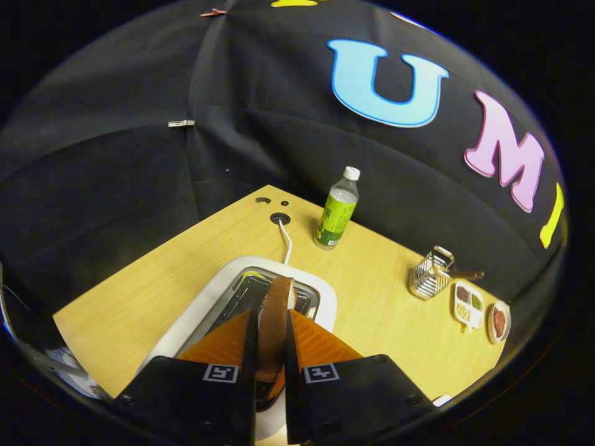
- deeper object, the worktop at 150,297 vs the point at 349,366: worktop at 150,297
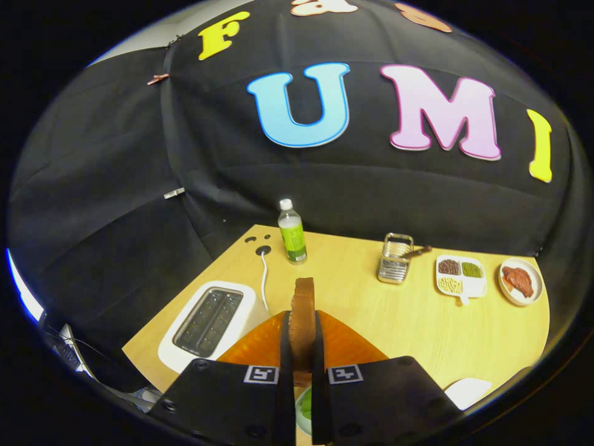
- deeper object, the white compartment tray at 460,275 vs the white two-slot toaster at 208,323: white compartment tray
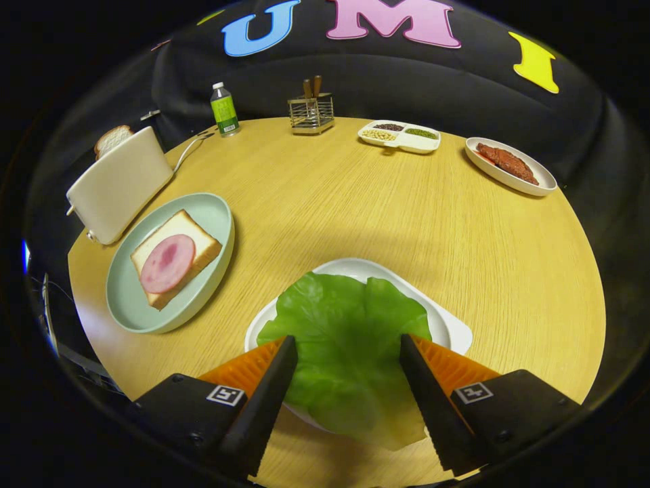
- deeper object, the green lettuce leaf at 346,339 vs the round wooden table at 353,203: round wooden table
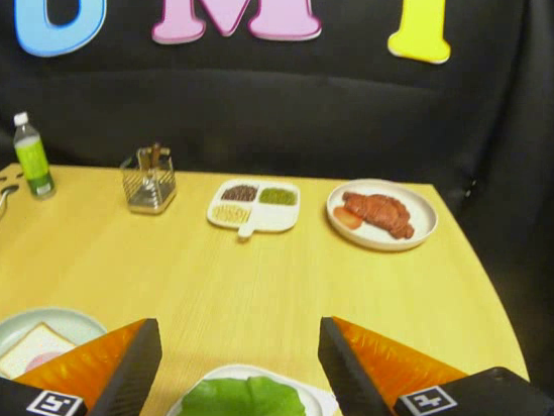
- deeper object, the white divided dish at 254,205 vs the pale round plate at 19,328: white divided dish
